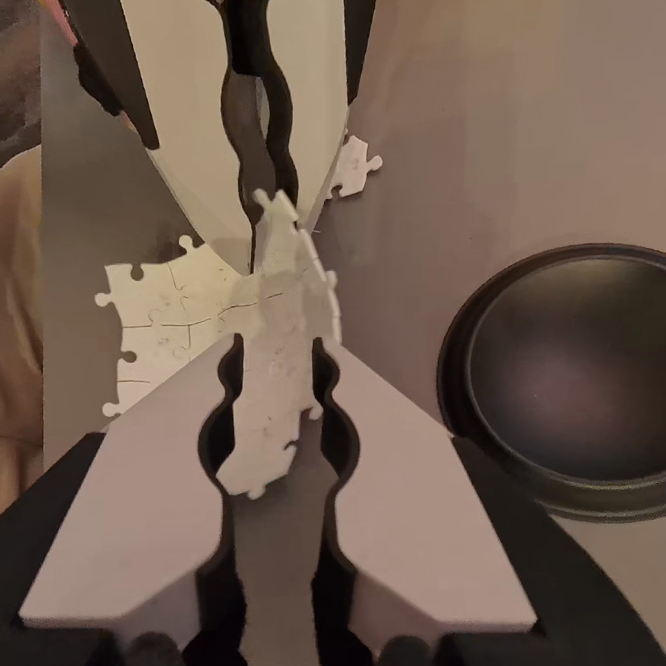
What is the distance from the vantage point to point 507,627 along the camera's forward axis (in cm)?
6.2

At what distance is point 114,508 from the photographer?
72 millimetres

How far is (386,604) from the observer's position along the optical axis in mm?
64

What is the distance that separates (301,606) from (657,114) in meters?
0.21

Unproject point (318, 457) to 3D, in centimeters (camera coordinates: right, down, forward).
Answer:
(-0.7, 5.0, 18.4)

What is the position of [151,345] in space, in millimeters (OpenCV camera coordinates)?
(-83, 8, 211)

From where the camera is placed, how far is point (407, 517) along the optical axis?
7.6 cm

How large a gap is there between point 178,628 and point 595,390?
13.8cm

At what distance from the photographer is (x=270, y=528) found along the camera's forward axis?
180 millimetres

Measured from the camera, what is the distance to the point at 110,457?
0.268 feet

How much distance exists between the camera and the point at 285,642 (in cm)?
16.3

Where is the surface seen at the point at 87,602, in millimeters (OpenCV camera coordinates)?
(-33, 36, 57)

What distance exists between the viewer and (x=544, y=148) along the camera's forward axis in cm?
20.2

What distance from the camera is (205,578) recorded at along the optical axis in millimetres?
63
